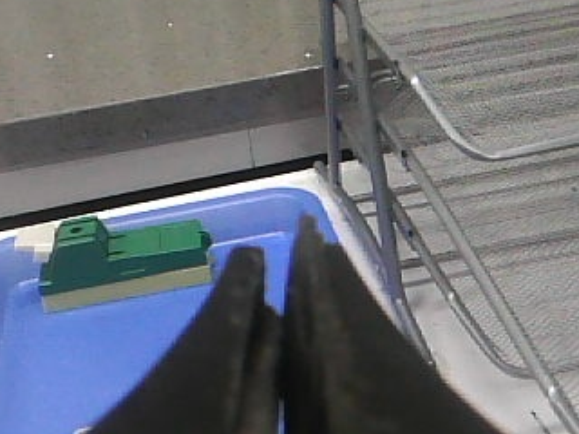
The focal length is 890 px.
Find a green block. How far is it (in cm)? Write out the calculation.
Position in the image: (98, 264)
Opposite edges: (41, 269), (208, 237)
Span in pixels = sqrt((208 - 41)^2 + (269 - 237)^2) = 170 px
True span: about 11.6 cm
Distance from the camera = focal length * true span / span in pixels = 890 * 11.6 / 170 = 60.7 cm
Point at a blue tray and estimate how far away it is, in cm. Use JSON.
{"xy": [29, 377], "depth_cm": 56.0}
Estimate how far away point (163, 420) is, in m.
0.076
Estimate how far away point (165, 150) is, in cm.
74.9
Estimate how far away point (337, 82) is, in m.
0.661
